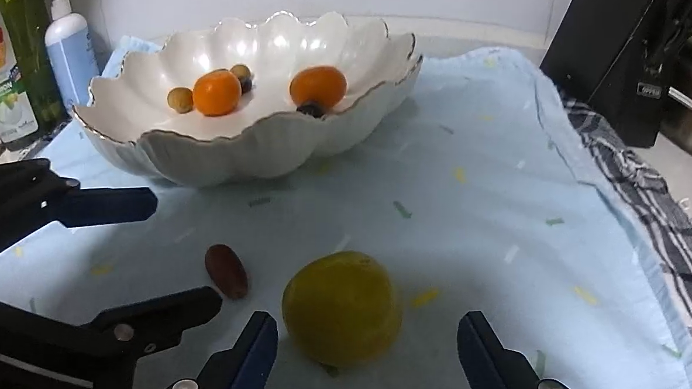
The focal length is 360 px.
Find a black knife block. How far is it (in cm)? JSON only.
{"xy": [649, 51], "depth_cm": 24.7}
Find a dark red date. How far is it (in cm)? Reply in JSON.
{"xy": [226, 271], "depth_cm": 17.0}
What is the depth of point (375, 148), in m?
0.269
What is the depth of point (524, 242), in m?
0.202
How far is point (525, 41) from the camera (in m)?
0.411
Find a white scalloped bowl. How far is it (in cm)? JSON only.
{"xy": [269, 157], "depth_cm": 19.0}
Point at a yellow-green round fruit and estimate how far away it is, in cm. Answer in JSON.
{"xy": [342, 307], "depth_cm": 12.8}
